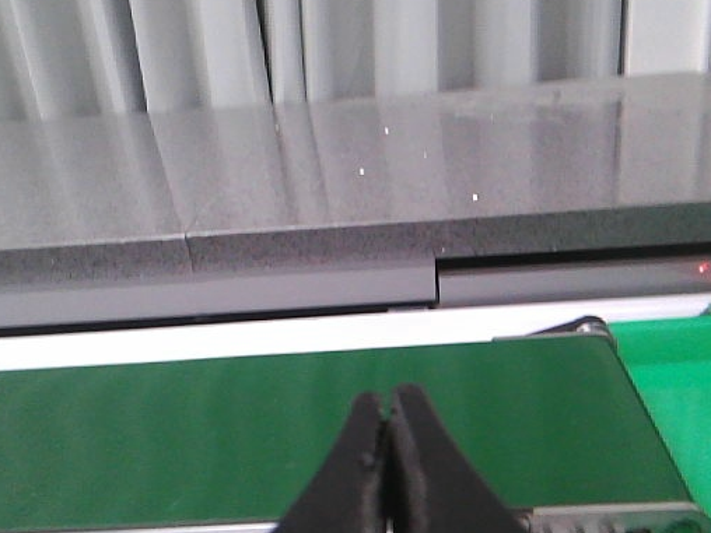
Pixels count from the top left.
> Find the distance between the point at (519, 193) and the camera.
0.643 m
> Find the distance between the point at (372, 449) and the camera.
0.091 m
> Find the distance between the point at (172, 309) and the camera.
0.674 m
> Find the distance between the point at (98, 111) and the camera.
1.283 m
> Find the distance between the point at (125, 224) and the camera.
0.671 m
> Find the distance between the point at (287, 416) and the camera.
0.406 m
